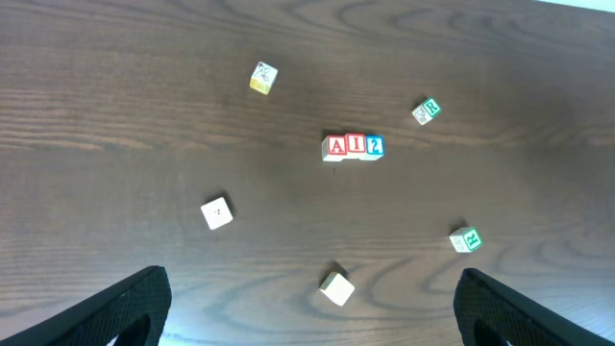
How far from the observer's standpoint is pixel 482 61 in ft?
2.022

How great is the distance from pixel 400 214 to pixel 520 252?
235 mm

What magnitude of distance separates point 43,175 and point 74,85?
0.126m

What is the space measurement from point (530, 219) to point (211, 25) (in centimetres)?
63.8

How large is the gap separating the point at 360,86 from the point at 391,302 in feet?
1.137

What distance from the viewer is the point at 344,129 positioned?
1.646ft

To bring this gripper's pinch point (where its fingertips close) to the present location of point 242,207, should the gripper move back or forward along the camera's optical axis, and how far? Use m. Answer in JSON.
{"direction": "forward", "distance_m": 0.338}

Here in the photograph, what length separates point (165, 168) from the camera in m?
0.419

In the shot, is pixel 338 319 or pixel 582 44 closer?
pixel 338 319

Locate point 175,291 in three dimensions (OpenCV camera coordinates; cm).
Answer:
(-16.9, 14.8, 38.8)

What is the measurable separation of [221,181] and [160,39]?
0.232m

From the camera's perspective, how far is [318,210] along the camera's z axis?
18.10 inches

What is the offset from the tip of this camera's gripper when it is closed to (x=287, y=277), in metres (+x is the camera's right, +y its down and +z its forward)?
(-0.030, 0.109, 0.331)

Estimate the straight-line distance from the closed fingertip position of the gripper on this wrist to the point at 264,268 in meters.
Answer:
0.346

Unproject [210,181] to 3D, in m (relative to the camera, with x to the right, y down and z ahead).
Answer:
(-0.137, 0.011, 0.430)

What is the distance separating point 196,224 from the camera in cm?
41.3

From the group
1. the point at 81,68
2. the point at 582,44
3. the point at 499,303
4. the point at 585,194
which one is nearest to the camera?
the point at 499,303

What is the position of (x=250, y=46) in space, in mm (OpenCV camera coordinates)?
(-95, -201, 494)

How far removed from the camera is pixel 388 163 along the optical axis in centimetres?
50.8

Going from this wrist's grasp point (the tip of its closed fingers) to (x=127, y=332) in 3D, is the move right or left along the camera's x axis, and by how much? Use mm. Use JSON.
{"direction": "left", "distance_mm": 46}

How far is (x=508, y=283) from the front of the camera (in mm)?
513

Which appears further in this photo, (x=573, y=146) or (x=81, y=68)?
(x=573, y=146)

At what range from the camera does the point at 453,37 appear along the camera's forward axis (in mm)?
612

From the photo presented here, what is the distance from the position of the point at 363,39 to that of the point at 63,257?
1.796 feet

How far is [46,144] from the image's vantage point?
1.276 ft

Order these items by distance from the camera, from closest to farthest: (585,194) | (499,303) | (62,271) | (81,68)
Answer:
(499,303) → (62,271) → (81,68) → (585,194)
